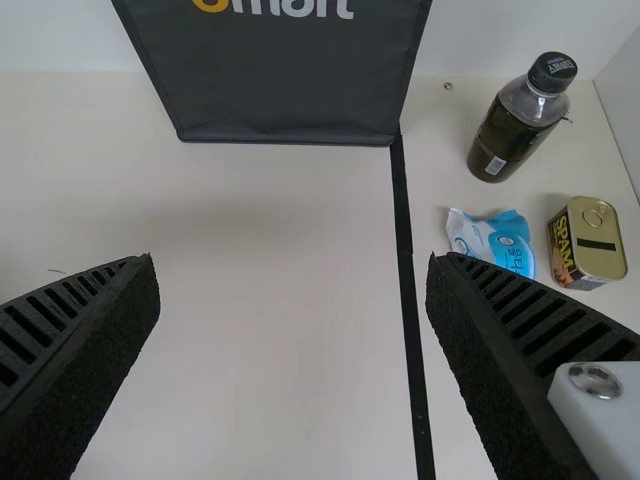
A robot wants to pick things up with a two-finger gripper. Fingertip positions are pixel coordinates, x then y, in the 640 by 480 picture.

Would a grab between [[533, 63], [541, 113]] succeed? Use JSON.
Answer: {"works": true}

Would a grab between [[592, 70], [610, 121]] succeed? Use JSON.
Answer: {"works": false, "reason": "misses"}

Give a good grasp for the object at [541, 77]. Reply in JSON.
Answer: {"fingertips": [[499, 74], [578, 82]]}

